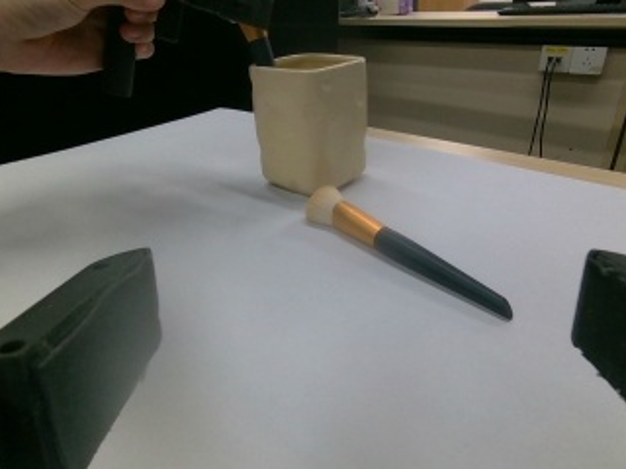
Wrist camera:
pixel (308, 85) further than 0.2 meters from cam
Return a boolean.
true
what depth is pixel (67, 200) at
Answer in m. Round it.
0.41 meters
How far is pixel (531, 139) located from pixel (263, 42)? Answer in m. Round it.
1.32 meters
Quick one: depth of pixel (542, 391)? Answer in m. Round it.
0.18 meters
